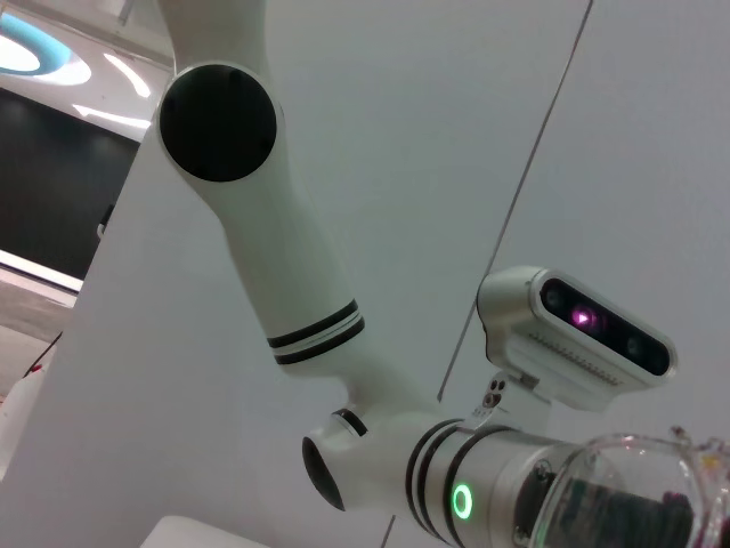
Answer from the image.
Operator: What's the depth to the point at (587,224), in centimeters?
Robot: 70.7 cm.
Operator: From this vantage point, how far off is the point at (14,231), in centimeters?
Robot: 401.1 cm.
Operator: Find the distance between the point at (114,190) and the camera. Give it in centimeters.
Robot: 402.1 cm.
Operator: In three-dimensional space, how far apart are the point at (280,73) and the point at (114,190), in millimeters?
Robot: 3628 mm.
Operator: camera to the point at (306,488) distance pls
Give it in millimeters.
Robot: 694 mm.
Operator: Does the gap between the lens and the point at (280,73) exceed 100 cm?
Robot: No.
